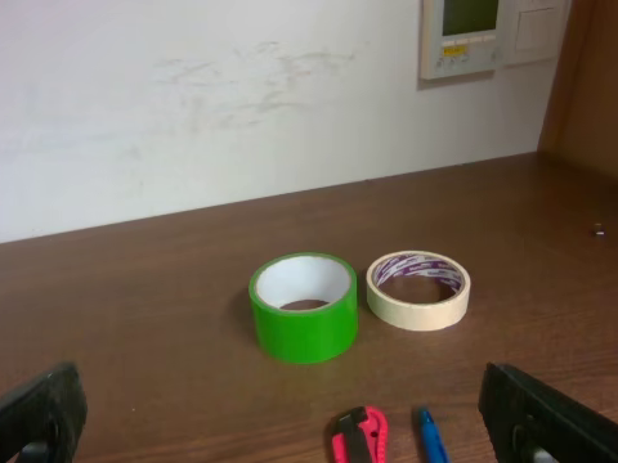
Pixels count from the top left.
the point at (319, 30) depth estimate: 546 millimetres
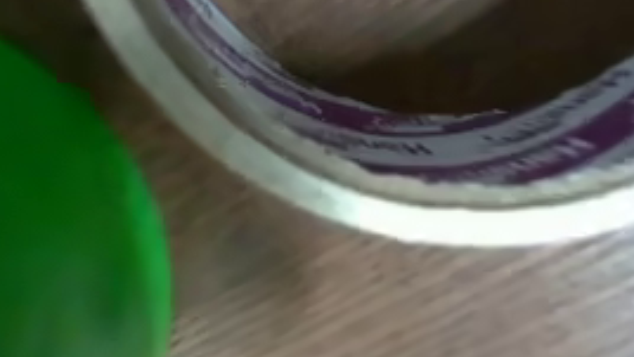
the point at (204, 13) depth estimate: 92 millimetres
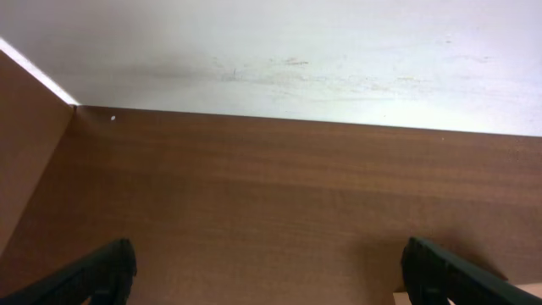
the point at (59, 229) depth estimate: 532 millimetres
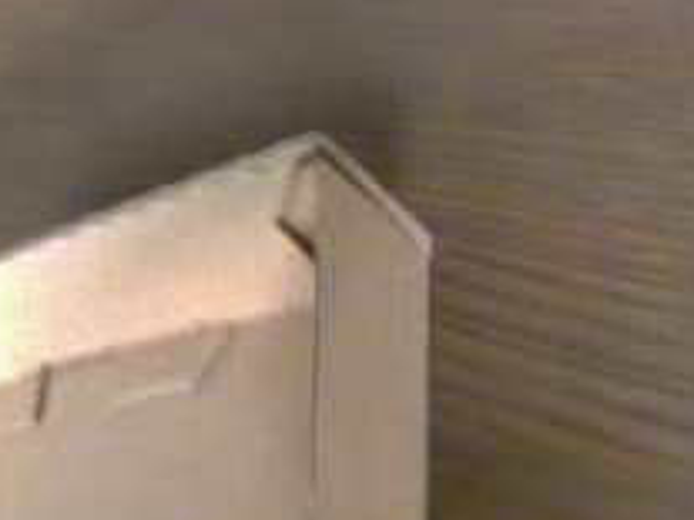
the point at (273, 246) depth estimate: 213 millimetres
